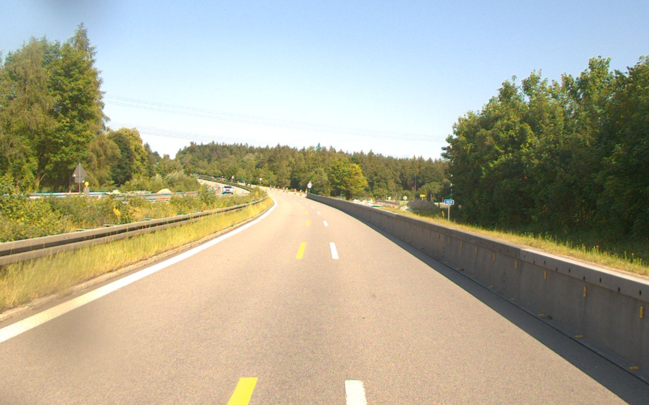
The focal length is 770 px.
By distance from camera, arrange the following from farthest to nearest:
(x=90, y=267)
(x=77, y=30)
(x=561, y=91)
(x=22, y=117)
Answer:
1. (x=77, y=30)
2. (x=22, y=117)
3. (x=561, y=91)
4. (x=90, y=267)

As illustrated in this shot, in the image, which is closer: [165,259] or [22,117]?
[165,259]

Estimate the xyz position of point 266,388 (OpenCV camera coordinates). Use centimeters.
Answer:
(-44, 134, 584)

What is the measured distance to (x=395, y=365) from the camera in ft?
22.7

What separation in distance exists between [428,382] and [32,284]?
6285 mm

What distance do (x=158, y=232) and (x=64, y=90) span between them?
4232 centimetres

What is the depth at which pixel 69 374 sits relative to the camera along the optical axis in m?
6.58

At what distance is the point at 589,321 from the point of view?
8.18 metres

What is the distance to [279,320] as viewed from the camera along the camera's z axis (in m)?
9.31

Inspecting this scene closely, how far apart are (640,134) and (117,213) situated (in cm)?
2090

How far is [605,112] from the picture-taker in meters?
34.3

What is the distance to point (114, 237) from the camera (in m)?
16.1

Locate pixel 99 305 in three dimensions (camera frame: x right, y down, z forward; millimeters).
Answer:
(-3006, 1316, 10417)

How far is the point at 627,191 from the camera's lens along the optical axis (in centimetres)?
2905

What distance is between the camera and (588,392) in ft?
19.6

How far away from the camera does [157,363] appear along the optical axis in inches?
274

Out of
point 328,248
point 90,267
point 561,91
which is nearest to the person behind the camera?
point 90,267

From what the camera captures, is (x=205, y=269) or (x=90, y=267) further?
(x=205, y=269)

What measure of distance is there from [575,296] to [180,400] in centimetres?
487

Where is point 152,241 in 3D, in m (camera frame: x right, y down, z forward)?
(-3.84, 0.83, 17.34)

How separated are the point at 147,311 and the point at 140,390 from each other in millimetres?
4103

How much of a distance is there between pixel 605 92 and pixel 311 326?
29346 millimetres
